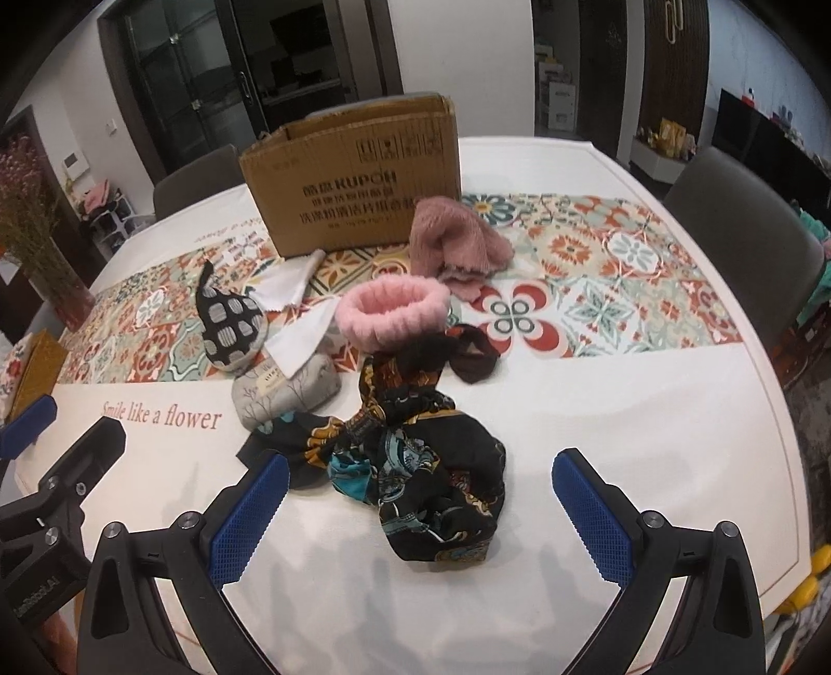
1. Real size question: the pink fuzzy headband or the cardboard box at pixel (x=342, y=179), which is bigger?
the cardboard box
2. To put the pink fuzzy headband at the cardboard box at pixel (x=342, y=179), which way in the frame must it move? Answer with up or down.
up
3. the spot where the dusty pink towel at pixel (x=454, y=247) is: what camera-relative move (left/right, up/down, forward/back) gets the pink fuzzy headband at pixel (x=419, y=308) there?
right: 3.3 cm, up: 7.1 cm, forward: 6.6 cm
